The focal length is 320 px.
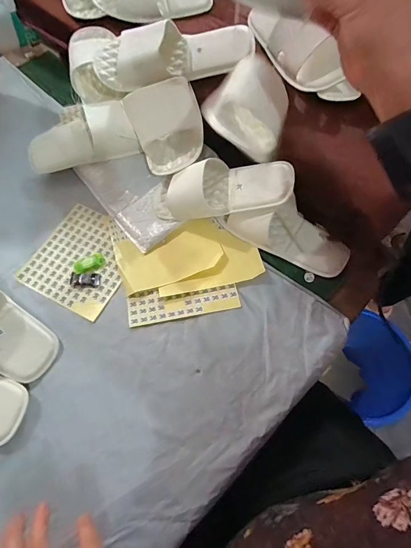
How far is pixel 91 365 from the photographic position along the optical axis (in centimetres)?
46.0

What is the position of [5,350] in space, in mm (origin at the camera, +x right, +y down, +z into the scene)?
(-279, 106, 453)

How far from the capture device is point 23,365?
0.448m

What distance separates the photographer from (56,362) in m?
0.461

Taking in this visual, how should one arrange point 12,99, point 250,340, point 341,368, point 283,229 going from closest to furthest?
point 250,340
point 283,229
point 12,99
point 341,368

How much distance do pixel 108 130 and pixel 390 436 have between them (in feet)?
3.831

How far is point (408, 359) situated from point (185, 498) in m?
0.792

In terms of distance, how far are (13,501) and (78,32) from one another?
2.560 feet

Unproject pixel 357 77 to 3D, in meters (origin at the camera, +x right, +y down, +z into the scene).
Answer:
(0.134, -0.173, 0.284)

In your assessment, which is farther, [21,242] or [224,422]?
[21,242]

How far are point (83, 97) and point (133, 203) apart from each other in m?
0.238

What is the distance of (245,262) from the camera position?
52.0 centimetres

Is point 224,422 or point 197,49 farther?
point 197,49

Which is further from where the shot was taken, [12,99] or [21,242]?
[12,99]

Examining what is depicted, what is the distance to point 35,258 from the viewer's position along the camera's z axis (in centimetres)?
53.8

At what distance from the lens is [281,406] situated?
43.4 centimetres

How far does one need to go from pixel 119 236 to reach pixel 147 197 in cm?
8.8

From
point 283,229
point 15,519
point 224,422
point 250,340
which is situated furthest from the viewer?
point 283,229

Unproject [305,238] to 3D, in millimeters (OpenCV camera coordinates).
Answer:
(162, -58, 525)

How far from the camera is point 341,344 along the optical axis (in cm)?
47.1

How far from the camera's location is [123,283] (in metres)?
0.510

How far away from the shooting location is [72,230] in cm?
55.5

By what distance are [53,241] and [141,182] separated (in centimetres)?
18.3
